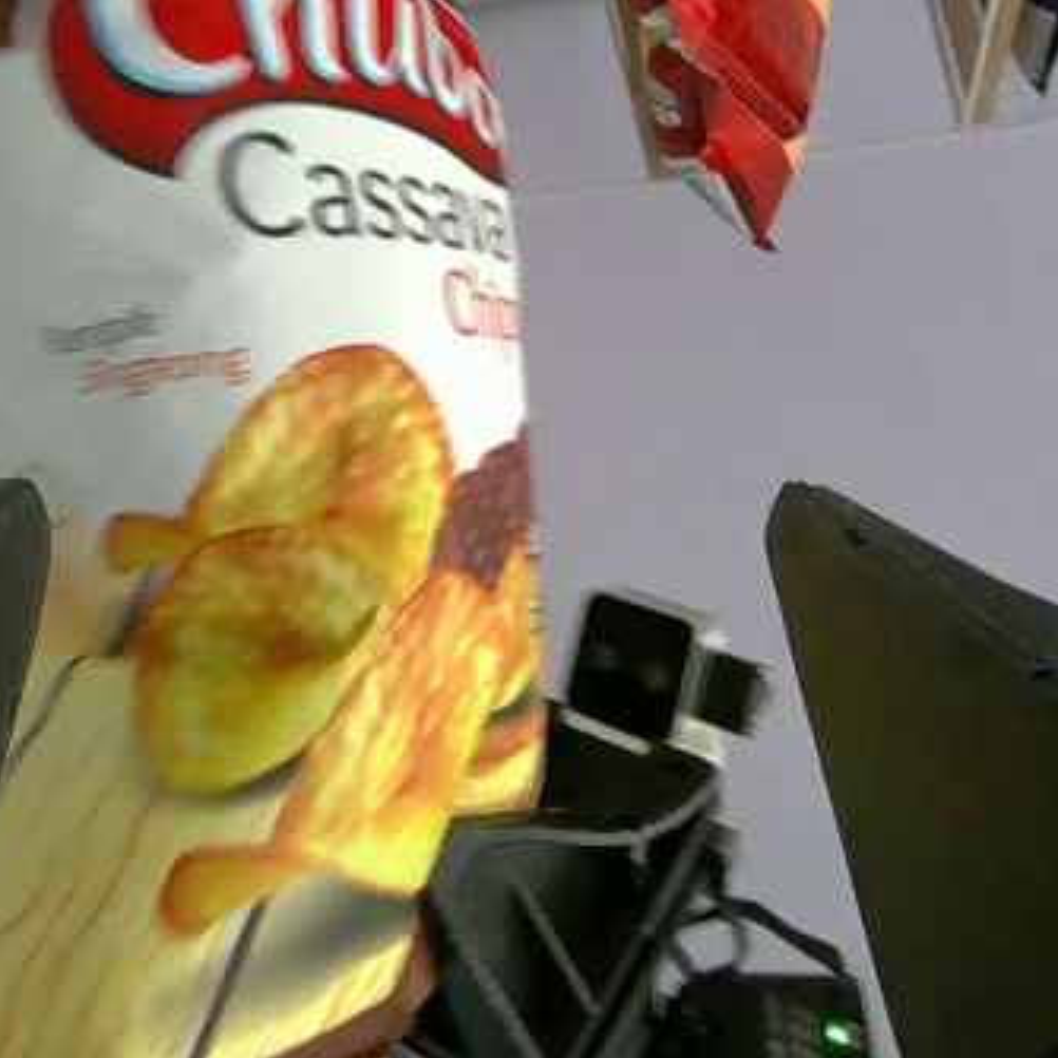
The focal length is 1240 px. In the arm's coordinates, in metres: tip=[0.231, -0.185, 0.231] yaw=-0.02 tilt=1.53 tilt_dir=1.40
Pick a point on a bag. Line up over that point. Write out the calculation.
Bag: pixel (242, 543)
Spot straight below the gripper: left of the image
Gap right in the image: about 0.041 m
Gap up in the image: about 0.018 m
Image right, in the arm's axes = (cos(yaw), sin(yaw)) = (cos(-0.02), sin(-0.02)) = (1.000, -0.020)
Image up, in the arm's axes = (-sin(yaw), cos(yaw)) = (0.020, 1.000)
Move = gap right * image right + gap up * image up = 0.041 * (1.000, -0.020) + 0.018 * (0.020, 1.000) = (0.041, 0.017) m
Target = tip + move = (0.231, -0.185) + (0.041, 0.017) = (0.272, -0.168) m
Length of the move = sqrt(0.041^2 + 0.017^2) = 0.044 m
Lined up to begin with (within 0.02 m)? 0.044 >= 0.02, so no
